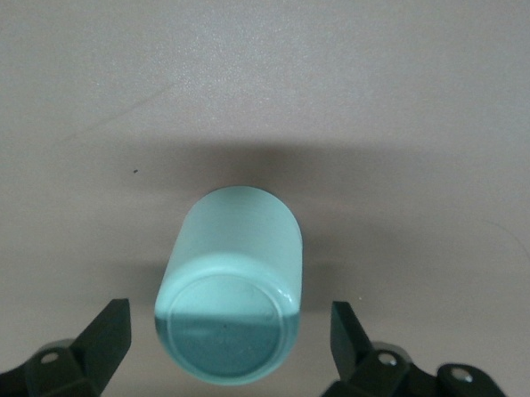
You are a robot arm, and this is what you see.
The range from the camera to the light blue cup is 12.7 cm.
In the tool frame, the up-or-down offset from the tool line to the light blue cup is 2.0 cm up.
